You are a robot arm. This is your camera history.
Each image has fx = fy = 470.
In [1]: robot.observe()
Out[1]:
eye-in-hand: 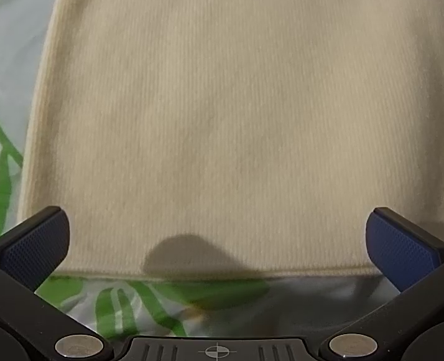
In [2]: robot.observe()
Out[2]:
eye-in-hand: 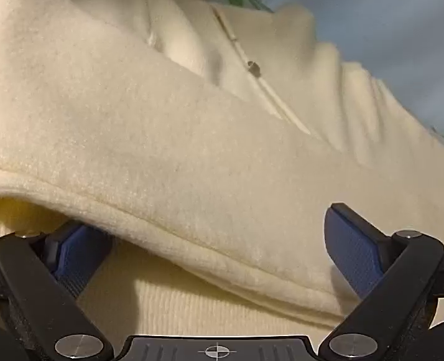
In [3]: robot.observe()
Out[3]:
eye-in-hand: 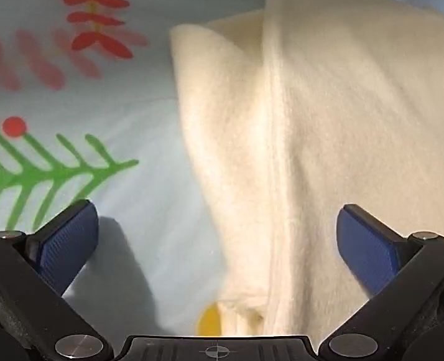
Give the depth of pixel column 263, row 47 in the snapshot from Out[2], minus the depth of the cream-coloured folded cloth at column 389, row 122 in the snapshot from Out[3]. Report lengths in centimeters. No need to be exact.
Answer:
7
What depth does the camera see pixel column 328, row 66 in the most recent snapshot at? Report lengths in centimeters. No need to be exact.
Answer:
24
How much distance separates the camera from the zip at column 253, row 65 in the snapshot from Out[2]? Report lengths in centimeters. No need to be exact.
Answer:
28
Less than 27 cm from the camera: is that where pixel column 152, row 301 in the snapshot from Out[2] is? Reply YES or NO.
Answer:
YES
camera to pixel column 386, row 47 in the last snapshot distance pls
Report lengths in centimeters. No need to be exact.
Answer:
28
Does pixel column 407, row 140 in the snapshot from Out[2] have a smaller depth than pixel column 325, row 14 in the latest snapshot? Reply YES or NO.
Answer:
NO
